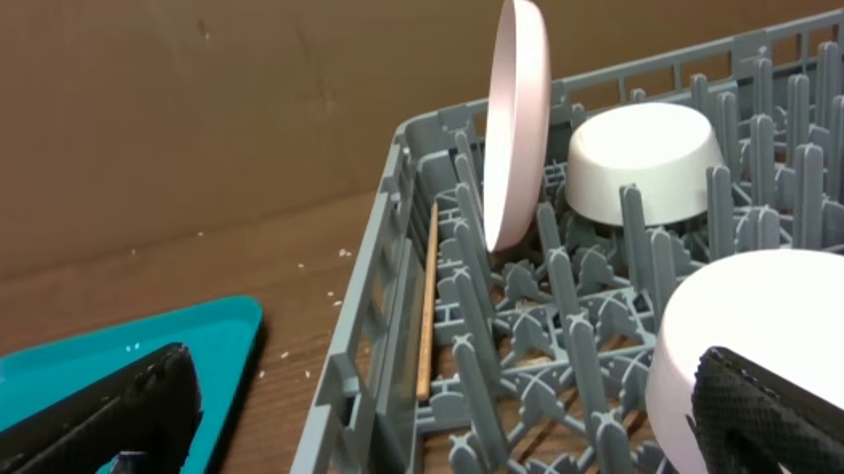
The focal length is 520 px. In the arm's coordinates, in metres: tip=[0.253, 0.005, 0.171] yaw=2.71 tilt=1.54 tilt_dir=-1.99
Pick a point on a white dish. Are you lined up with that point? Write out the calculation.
White dish: pixel (521, 79)
Spot straight below the gripper: below the image
Error right in the image ≈ 0.038 m
Error up in the image ≈ 0.220 m
Image right, in the arm's axes = (cos(yaw), sin(yaw)) = (cos(2.71), sin(2.71)) = (-0.908, 0.418)
Image up, in the arm's axes = (-sin(yaw), cos(yaw)) = (-0.418, -0.908)
Move = error right * image right + error up * image up = 0.038 * (-0.908, 0.418) + 0.220 * (-0.418, -0.908) = (-0.126, -0.184) m
New position = tip + move = (0.253, 0.005) + (-0.126, -0.184) = (0.127, -0.179) m
Distance to move = sqrt((-0.126)^2 + (-0.184)^2) = 0.223 m
Lined up (within 0.02 m)? 0.223 >= 0.02, so no
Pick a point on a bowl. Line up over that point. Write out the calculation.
Bowl: pixel (643, 145)
Spot straight below the gripper: below the image
Error right in the image ≈ 0.114 m
Error up in the image ≈ 0.265 m
Image right, in the arm's axes = (cos(yaw), sin(yaw)) = (cos(2.71), sin(2.71)) = (-0.908, 0.418)
Image up, in the arm's axes = (-sin(yaw), cos(yaw)) = (-0.418, -0.908)
Move = error right * image right + error up * image up = 0.114 * (-0.908, 0.418) + 0.265 * (-0.418, -0.908) = (-0.214, -0.193) m
New position = tip + move = (0.253, 0.005) + (-0.214, -0.193) = (0.039, -0.188) m
Distance to move = sqrt((-0.214)^2 + (-0.193)^2) = 0.288 m
Lined up to begin with (within 0.02 m)? 0.288 >= 0.02, so no
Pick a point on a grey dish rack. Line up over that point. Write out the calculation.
Grey dish rack: pixel (796, 200)
Spot straight below the gripper: below the image
Error right in the image ≈ 0.188 m
Error up in the image ≈ 0.214 m
Image right, in the arm's axes = (cos(yaw), sin(yaw)) = (cos(2.71), sin(2.71)) = (-0.908, 0.418)
Image up, in the arm's axes = (-sin(yaw), cos(yaw)) = (-0.418, -0.908)
Move = error right * image right + error up * image up = 0.188 * (-0.908, 0.418) + 0.214 * (-0.418, -0.908) = (-0.260, -0.116) m
New position = tip + move = (0.253, 0.005) + (-0.260, -0.116) = (-0.007, -0.111) m
Distance to move = sqrt((-0.260)^2 + (-0.116)^2) = 0.285 m
Lined up to begin with (within 0.02 m)? 0.285 >= 0.02, so no
